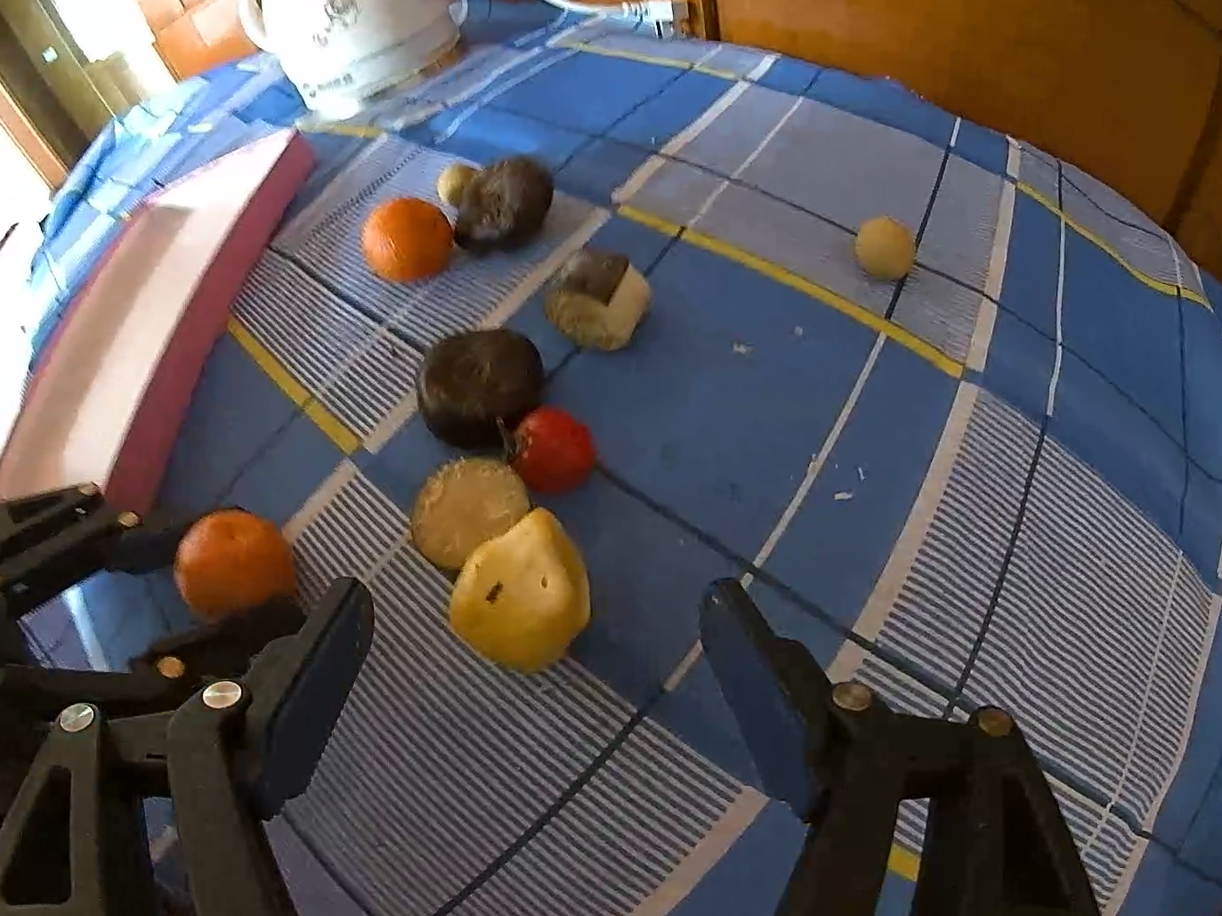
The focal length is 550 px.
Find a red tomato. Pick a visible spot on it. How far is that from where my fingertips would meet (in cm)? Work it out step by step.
Where the fingertips would meet: at (540, 585), depth ≈ 12.9 cm
Red tomato: at (554, 449), depth ≈ 15.7 cm
Ahead = object depth - fingertip depth = 15.7 - 12.9 = 2.8 cm
Right of the fingertips ≈ 0.4 cm
Down from the fingertips ≈ -3.2 cm
Straight-line distance = sqrt(ahead^2 + right^2 + down^2) = sqrt(2.8^2 + 0.4^2 + (-3.2)^2) = 4.3 cm
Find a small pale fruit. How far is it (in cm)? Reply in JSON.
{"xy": [458, 182], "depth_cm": 23.7}
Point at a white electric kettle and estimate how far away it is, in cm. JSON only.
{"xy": [356, 17], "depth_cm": 29.5}
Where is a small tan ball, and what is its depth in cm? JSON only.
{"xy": [886, 247], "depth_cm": 17.1}
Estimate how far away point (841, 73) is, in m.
0.26
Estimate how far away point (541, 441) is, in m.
0.16
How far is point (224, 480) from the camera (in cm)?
20.2
